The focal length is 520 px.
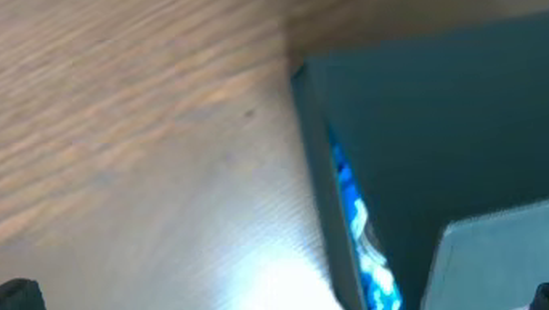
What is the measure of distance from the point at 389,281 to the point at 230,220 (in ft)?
0.44

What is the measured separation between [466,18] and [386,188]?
0.23m

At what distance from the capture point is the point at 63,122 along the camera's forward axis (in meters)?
0.39

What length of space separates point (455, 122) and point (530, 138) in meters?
0.04

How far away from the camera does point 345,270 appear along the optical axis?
359mm

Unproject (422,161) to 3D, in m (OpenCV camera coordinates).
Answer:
(0.077, 0.003, 0.269)

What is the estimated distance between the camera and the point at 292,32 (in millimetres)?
409

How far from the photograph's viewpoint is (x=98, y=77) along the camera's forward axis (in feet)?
1.29

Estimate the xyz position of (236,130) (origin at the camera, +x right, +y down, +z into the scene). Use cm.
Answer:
(-2.9, -1.9, 40.6)

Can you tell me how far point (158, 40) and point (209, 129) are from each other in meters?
0.08

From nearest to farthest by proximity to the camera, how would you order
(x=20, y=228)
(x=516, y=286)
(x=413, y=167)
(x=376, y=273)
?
1. (x=516, y=286)
2. (x=413, y=167)
3. (x=376, y=273)
4. (x=20, y=228)

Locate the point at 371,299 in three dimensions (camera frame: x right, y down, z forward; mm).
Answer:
(61, 90, 330)

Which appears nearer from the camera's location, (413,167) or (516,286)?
(516,286)

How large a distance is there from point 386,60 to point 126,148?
0.20 metres

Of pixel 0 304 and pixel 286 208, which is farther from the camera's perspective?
pixel 286 208

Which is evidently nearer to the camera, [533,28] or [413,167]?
[413,167]

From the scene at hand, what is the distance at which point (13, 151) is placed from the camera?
1.272ft

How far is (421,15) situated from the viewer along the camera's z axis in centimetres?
42.0

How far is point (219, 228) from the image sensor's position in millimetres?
406

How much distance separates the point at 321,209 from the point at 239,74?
0.12m

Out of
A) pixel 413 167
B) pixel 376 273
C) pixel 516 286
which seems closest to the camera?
pixel 516 286

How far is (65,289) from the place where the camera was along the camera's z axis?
1.293 ft

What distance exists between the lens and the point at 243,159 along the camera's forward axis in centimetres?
40.7
